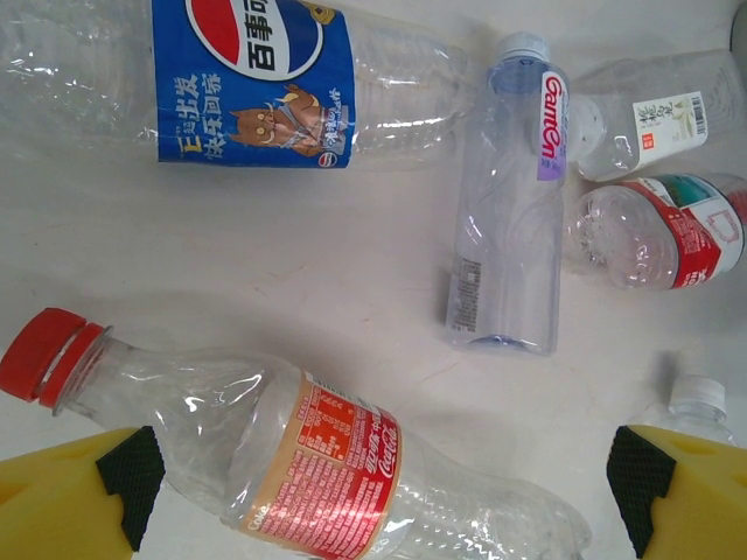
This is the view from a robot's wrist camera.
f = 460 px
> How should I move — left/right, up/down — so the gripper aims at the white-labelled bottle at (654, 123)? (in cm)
right by 17.5 cm, then up by 3.6 cm
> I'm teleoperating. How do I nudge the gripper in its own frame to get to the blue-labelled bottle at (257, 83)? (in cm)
left by 4.7 cm, then up by 6.4 cm, then forward by 11.9 cm
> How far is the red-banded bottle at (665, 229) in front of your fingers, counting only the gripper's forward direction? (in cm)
18.9 cm
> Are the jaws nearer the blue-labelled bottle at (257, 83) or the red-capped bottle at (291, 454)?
the red-capped bottle
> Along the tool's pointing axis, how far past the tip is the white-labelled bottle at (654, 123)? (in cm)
23.5 cm
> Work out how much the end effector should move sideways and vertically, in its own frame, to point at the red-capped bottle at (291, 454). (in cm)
left by 2.9 cm, then down by 4.5 cm
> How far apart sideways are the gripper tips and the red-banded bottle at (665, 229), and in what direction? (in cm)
right by 17.0 cm
